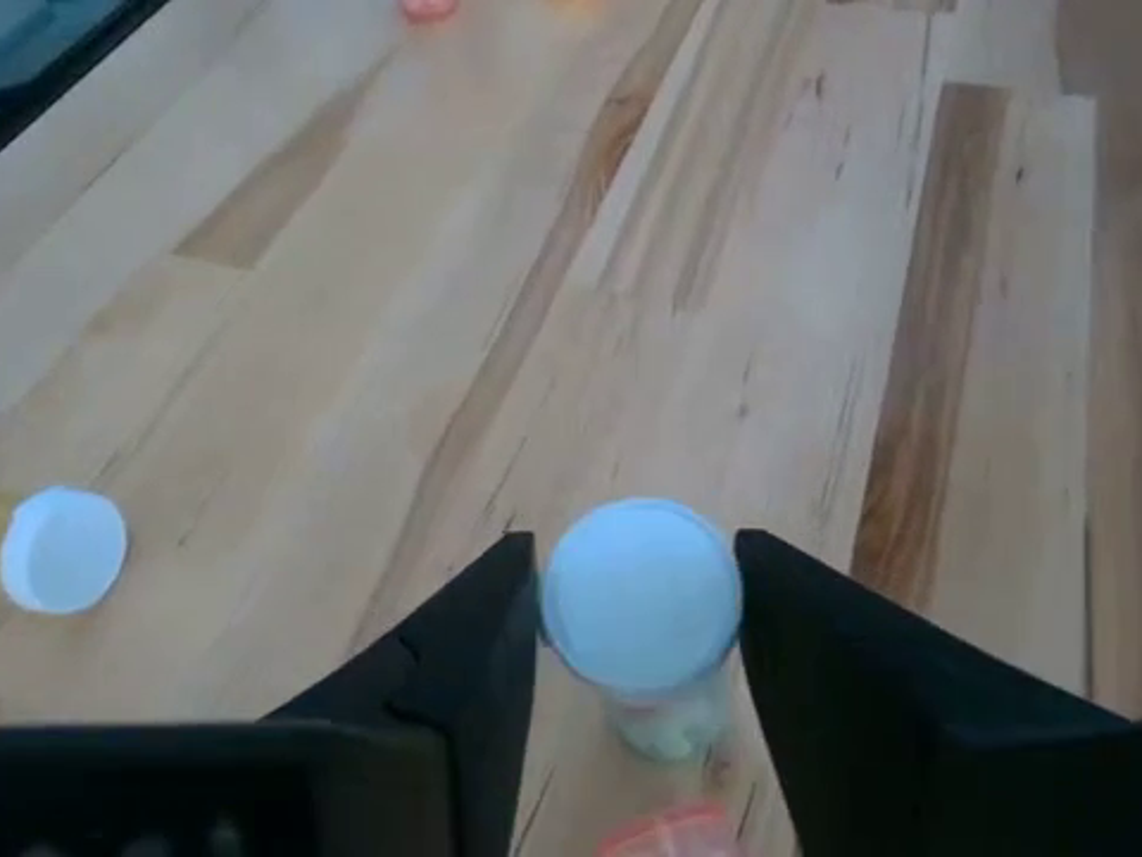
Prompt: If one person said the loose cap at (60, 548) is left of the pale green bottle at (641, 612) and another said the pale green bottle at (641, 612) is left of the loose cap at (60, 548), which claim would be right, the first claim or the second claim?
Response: The first claim

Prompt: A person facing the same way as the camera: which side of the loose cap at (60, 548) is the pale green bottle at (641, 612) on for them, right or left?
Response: Right

